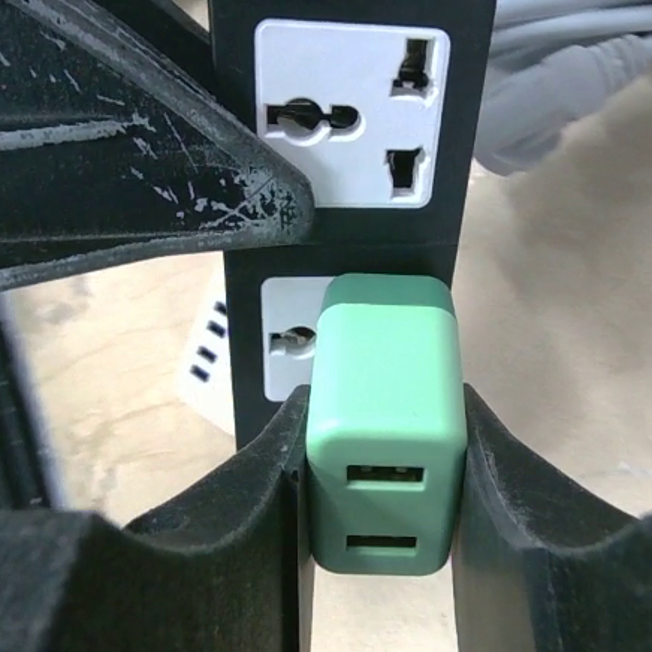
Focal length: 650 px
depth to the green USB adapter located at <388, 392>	11 cm
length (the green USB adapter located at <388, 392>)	6 cm
